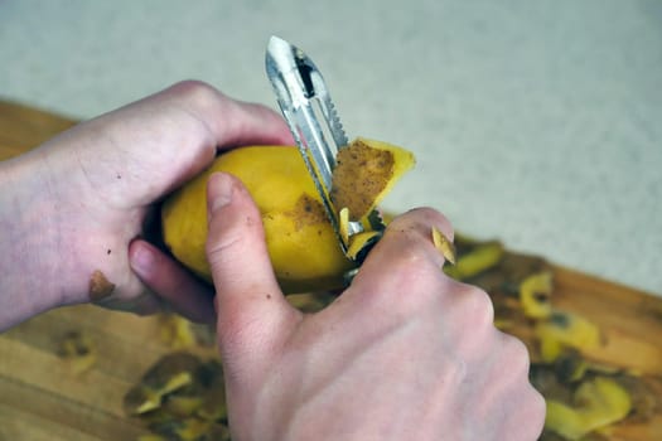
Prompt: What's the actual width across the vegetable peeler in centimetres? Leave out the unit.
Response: 1.8

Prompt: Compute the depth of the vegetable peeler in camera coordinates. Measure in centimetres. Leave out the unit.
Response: 40.4

